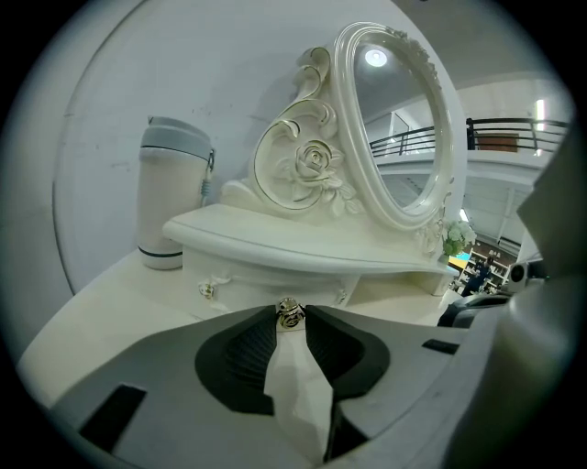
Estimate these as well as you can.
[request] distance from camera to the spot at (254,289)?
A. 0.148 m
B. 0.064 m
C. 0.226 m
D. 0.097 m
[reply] D. 0.097 m
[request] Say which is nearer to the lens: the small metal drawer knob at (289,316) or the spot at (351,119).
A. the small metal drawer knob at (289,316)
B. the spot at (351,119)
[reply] A. the small metal drawer knob at (289,316)
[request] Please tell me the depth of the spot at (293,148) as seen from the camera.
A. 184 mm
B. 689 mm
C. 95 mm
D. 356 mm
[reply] A. 184 mm
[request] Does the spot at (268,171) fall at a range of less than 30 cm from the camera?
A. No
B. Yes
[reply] B. Yes
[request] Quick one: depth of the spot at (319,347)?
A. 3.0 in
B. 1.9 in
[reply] A. 3.0 in
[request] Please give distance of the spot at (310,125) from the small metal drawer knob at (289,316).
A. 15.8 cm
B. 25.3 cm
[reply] B. 25.3 cm
